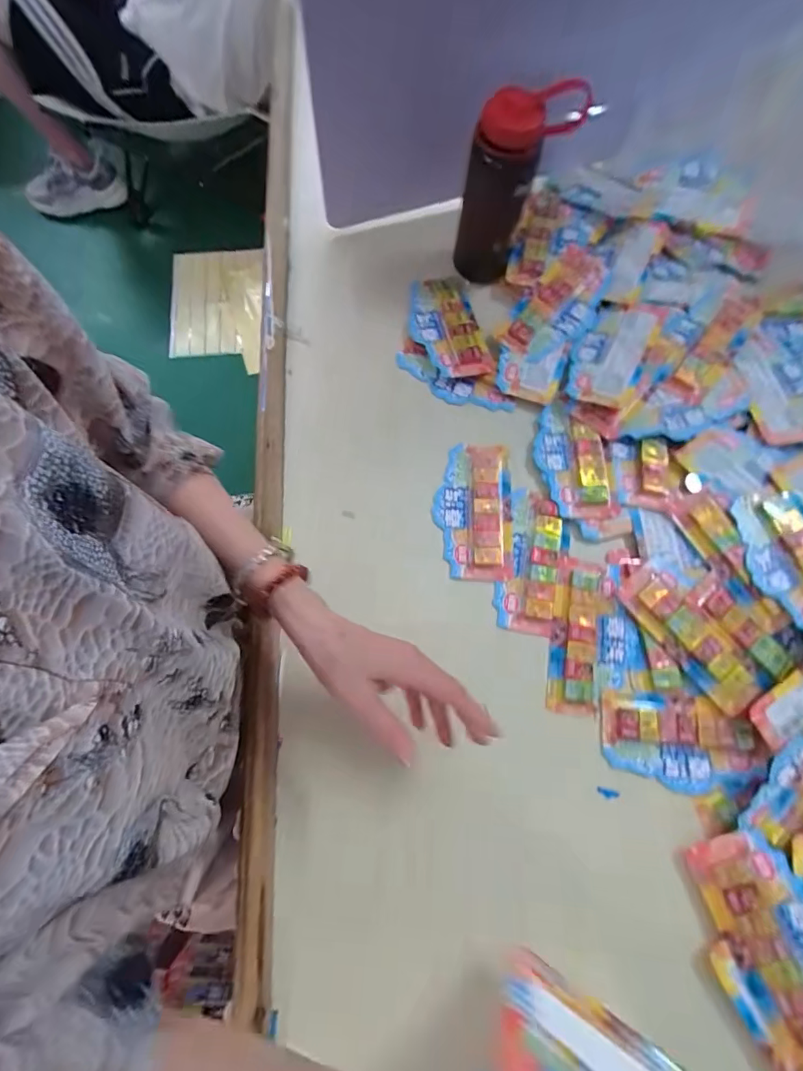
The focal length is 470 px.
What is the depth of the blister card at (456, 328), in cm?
53.2
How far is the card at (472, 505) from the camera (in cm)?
47.6
